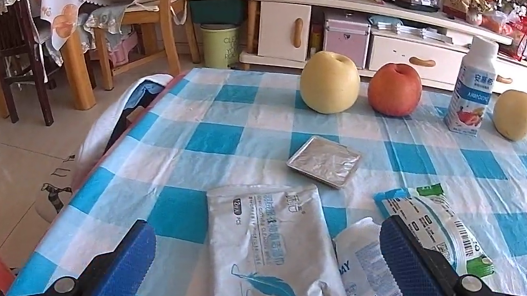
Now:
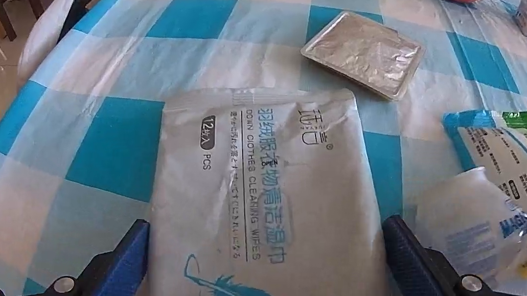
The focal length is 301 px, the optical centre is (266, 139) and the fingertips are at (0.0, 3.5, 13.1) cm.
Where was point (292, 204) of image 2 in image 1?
[285, 239]
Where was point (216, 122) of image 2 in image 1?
[241, 201]
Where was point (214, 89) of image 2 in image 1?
[237, 185]
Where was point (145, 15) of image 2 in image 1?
[181, 133]
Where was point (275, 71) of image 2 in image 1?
[271, 175]
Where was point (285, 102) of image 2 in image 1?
[278, 191]
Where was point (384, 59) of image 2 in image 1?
[337, 165]
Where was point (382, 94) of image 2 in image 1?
[334, 185]
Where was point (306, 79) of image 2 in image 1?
[289, 179]
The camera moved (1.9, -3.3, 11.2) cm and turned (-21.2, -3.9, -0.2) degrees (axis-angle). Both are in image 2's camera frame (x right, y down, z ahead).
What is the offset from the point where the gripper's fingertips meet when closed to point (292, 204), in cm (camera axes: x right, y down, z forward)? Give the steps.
In image 1: (285, 239)
Lens distortion: too large to triangulate
Depth by eye: about 11.2 cm
Right of the camera = (x - centre x) * depth / focal length = (292 - 266) * 11.2 / 301 = 1.0 cm
Down from the camera = (y - centre y) * depth / focal length = (204 - 139) * 11.2 / 301 = 2.4 cm
From the fingertips = (right, down, depth) - fingertips = (1.0, 2.4, 11.2) - (0.0, 3.5, 13.1) = (1.0, -1.1, -1.9) cm
Between the fingers? maybe
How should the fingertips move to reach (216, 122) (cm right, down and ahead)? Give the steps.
In image 1: (241, 201)
Lens distortion: small
With the camera's turn undone = (241, 201) rotated by (21.2, 3.9, 0.2) degrees = (262, 88)
Disparity in x = 262 - 216 = 46 px
Pixels from centre = 262 - 266 = -4 px
Depth = (focal length * move right - pixels from centre * move ahead) / disparity = (301 * 1.9 - (-4) * 11.2) / 46 = (571.9 - (-44.8)) / 46 = 616.7 / 46 = 13.4 cm
Right of the camera = (x - centre x) * depth / focal length = (216 - 266) * 13.4 / 301 = -2.2 cm
Down from the camera = (y - centre y) * depth / focal length = (122 - 139) * 13.4 / 301 = -0.8 cm
From the fingertips = (right, down, depth) - fingertips = (-2.2, -0.8, 13.4) - (0.0, 3.5, 13.1) = (-2.2, -4.3, 0.3) cm
Between the fingers? no
